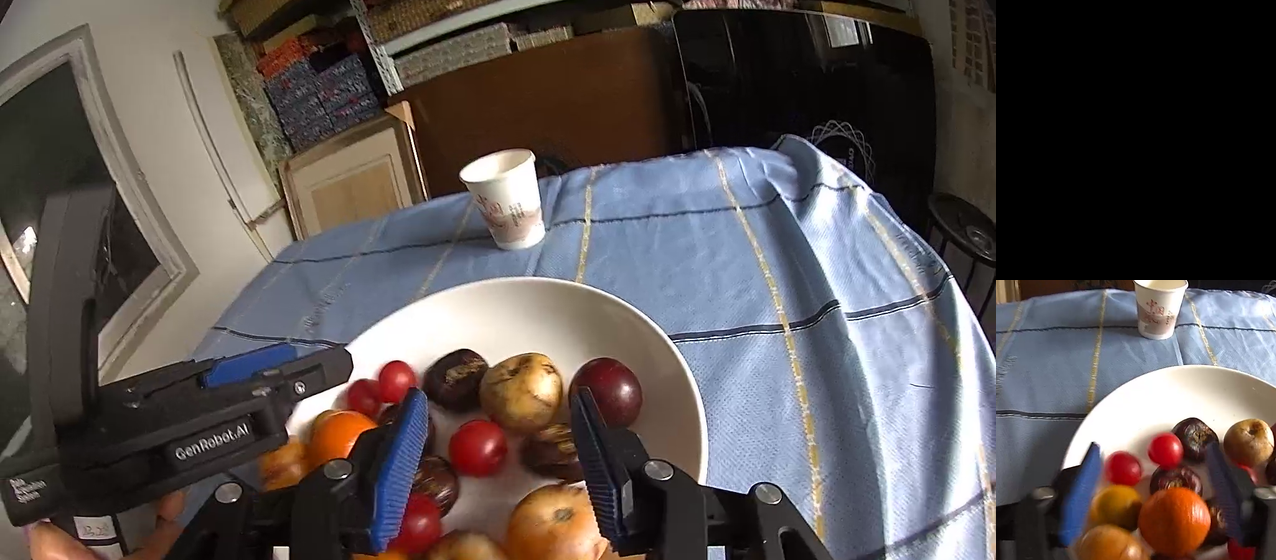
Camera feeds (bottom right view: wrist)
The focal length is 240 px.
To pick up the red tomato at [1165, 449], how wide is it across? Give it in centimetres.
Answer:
2.7 centimetres
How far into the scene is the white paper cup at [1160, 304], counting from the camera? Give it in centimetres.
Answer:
29.5 centimetres
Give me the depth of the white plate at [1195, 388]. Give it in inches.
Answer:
9.8 inches
